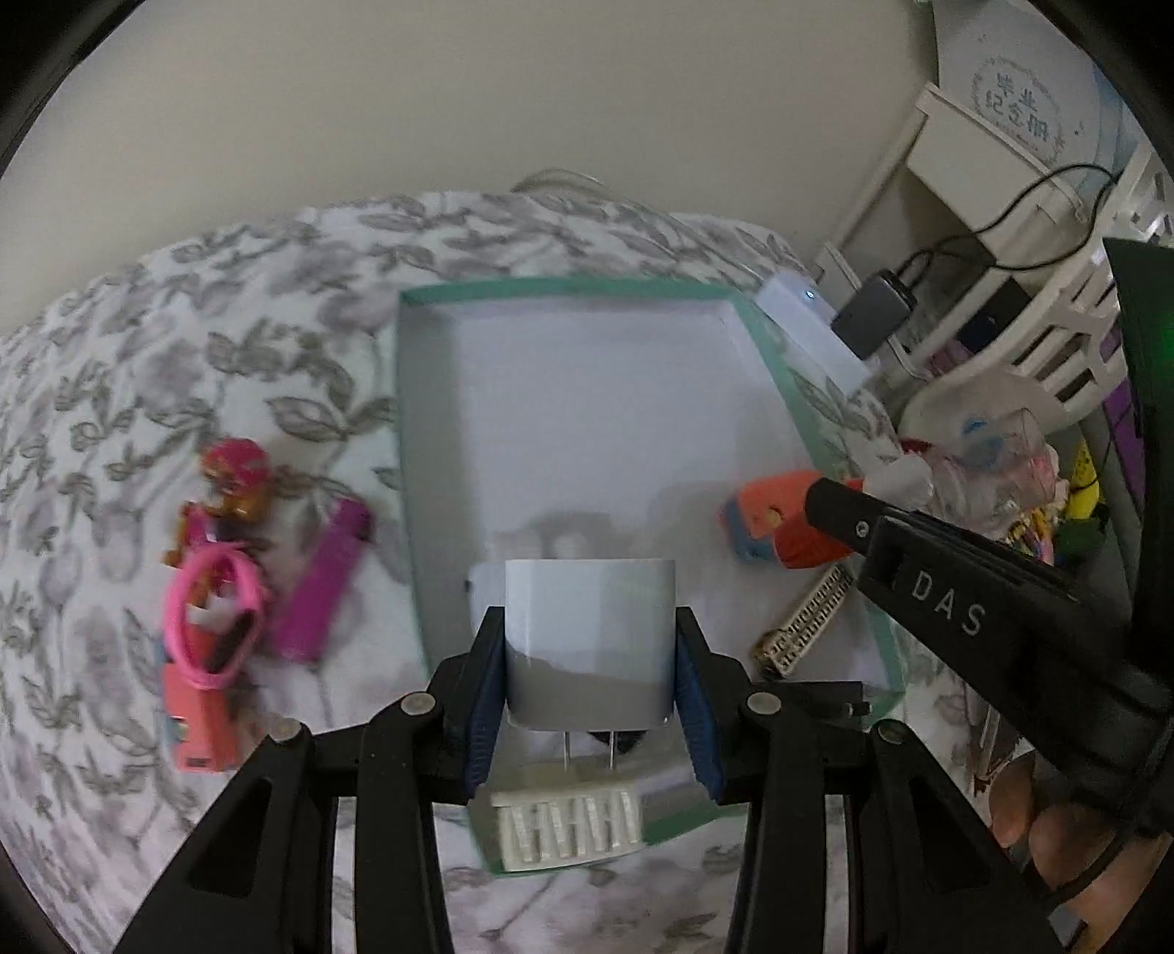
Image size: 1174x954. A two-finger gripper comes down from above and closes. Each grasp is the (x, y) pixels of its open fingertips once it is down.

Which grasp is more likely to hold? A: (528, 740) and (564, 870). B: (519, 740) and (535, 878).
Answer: A

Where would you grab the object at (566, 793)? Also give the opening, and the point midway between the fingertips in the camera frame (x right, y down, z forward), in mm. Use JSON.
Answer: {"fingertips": [[550, 738], [566, 875]], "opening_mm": 64, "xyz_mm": [-11, 123, 151]}

